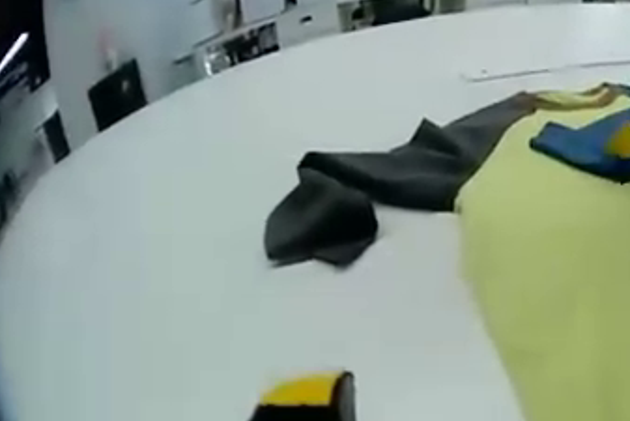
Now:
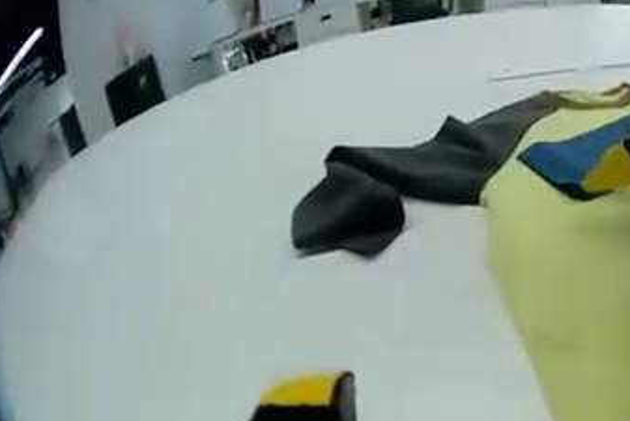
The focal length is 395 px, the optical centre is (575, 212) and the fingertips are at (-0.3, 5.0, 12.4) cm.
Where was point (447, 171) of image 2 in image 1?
[422, 176]
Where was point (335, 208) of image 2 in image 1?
[308, 216]
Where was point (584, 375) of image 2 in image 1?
[565, 383]
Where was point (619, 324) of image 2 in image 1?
[601, 330]
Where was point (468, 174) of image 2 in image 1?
[443, 179]
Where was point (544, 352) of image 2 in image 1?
[522, 362]
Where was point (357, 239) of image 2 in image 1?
[330, 248]
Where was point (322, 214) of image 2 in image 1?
[295, 222]
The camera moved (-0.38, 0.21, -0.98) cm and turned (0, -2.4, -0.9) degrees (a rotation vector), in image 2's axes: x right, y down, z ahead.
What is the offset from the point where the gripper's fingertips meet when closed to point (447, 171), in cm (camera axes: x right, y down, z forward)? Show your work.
Match in image 1: (422, 176)
Lens distortion: small
With the camera's turn undone = (422, 176) rotated by (0, 2.4, 0.9) degrees = (441, 174)
Disparity in x = 441 - 447 = -6 px, too small to triangulate
Estimated depth ≈ 32.2 cm
Right of the camera ≈ -10.9 cm
Down from the camera ≈ -3.5 cm
Offset = (right, down, depth) - fingertips = (-10.9, -3.5, 32.2) - (-0.3, 5.0, 12.4) = (-10.6, -8.5, 19.8) cm
If I closed now, would that point be between the fingertips? no
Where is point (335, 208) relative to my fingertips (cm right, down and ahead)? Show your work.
Match in image 1: (308, 216)
Lens distortion: too large to triangulate
Estimated depth ≈ 27.0 cm
Right of the camera ≈ -18.9 cm
Down from the camera ≈ -0.3 cm
Offset = (right, down, depth) - fingertips = (-18.9, -0.3, 27.0) - (-0.3, 5.0, 12.4) = (-18.6, -5.3, 14.6) cm
If I closed now, would that point be between the fingertips? no
